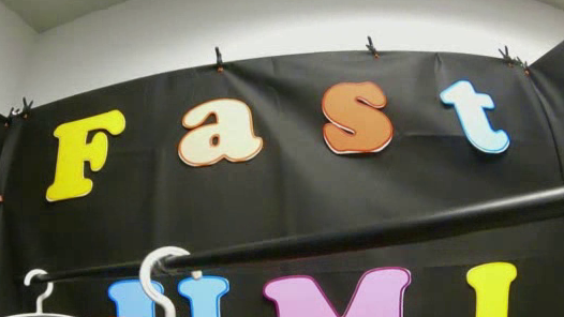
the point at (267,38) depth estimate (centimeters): 153.0
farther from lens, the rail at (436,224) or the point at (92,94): point at (92,94)
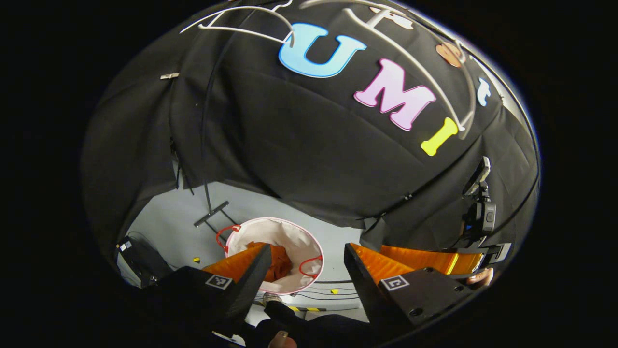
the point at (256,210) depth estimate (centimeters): 112.0
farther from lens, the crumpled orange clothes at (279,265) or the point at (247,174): point at (247,174)
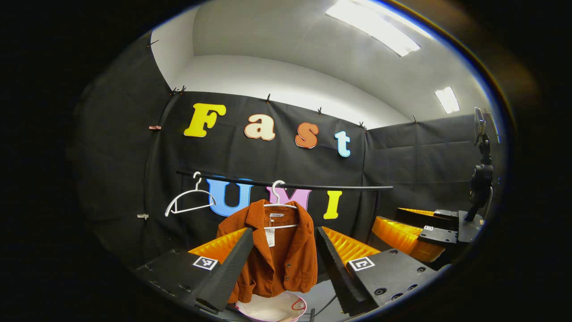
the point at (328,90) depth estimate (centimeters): 169.5
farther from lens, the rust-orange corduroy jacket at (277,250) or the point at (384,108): point at (384,108)
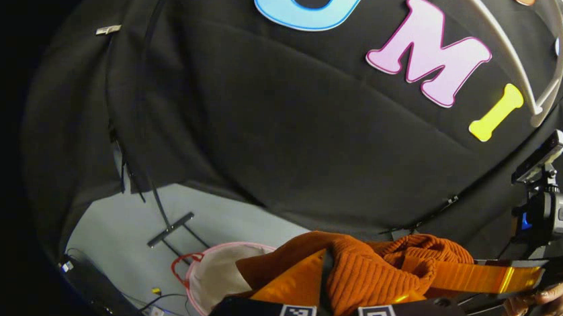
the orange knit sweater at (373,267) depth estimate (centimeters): 8.7
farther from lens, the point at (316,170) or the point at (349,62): point at (316,170)
